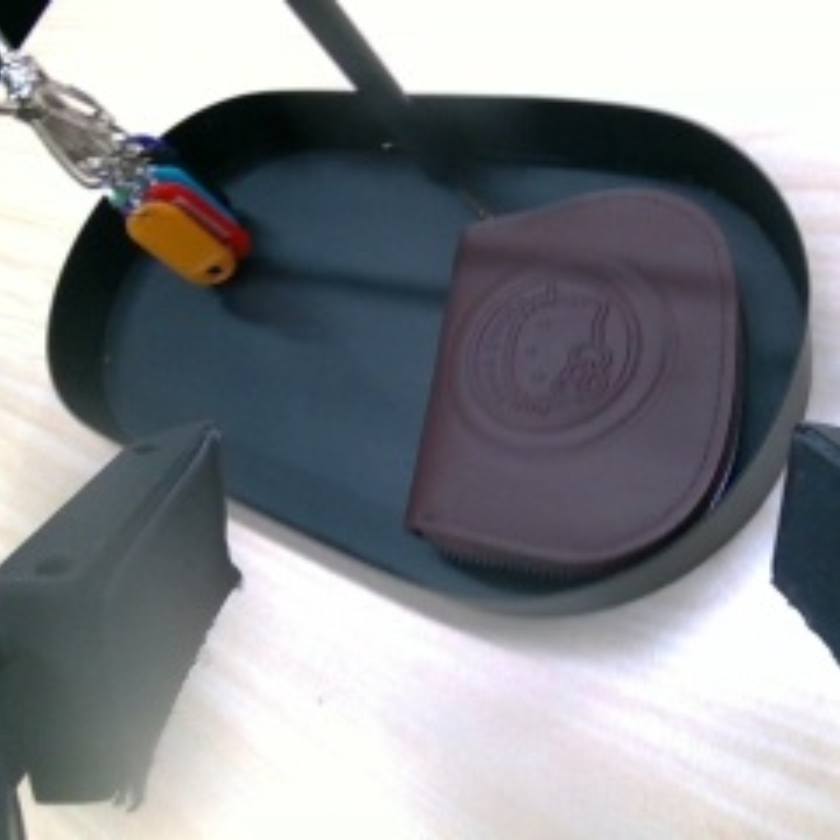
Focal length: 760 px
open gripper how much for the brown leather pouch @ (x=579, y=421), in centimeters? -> 8
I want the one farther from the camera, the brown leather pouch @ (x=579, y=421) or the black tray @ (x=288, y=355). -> black tray
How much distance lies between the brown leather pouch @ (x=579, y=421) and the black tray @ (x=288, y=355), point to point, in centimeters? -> 13
